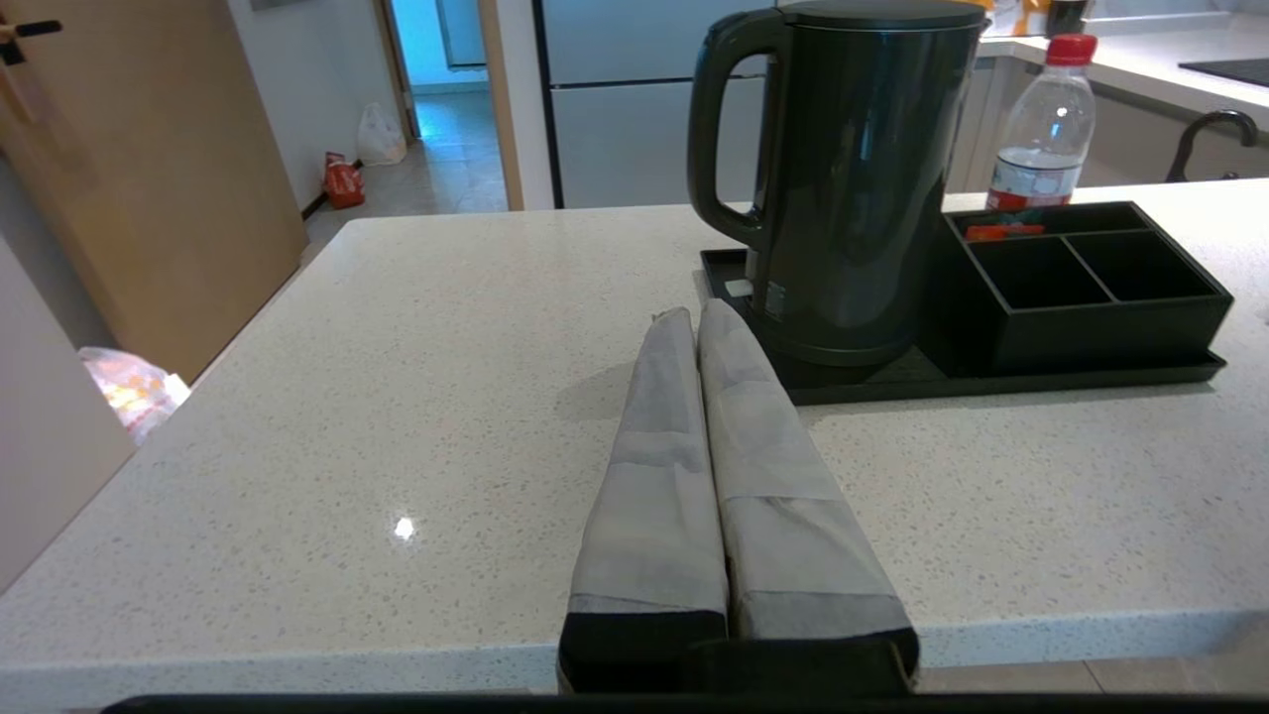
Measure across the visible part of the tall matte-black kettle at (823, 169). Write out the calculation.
Physical span ≈ 18.3 cm
Opposite edges: (687, 138), (941, 197)
Apparent span = √((941 - 687)² + (197 - 138)²) = 261 px
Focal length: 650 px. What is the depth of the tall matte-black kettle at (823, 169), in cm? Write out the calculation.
Depth = focal length · physical span / apparent span = 650 · 18.3 / 261 = 45.6 cm
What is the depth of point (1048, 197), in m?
0.54
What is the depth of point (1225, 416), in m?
0.45
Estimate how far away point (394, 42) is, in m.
4.53
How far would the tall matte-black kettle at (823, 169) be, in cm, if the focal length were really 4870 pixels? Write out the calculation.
Depth = focal length · physical span / apparent span = 4870 · 18.3 / 261 = 341.5 cm
